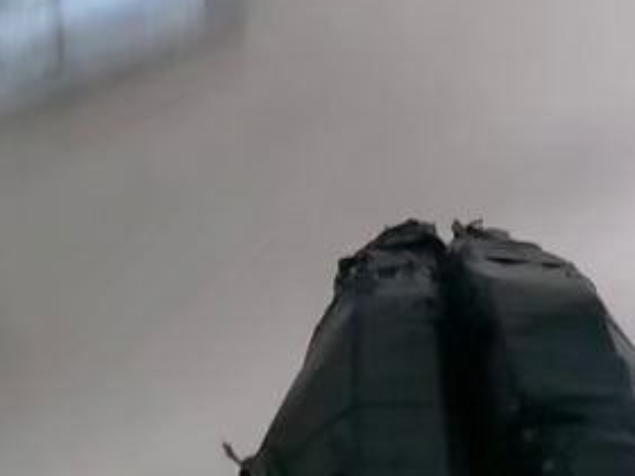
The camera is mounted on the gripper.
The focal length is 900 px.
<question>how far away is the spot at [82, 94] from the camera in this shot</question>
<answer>Approximately 13.5 cm.</answer>
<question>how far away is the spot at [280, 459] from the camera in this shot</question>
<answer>Approximately 6.5 cm.</answer>
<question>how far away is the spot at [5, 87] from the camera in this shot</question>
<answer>Approximately 13.2 cm.</answer>
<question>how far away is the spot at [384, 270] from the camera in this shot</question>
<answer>Approximately 8.5 cm.</answer>
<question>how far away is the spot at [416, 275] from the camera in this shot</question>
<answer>Approximately 8.4 cm.</answer>
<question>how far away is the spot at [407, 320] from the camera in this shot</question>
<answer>Approximately 7.3 cm.</answer>
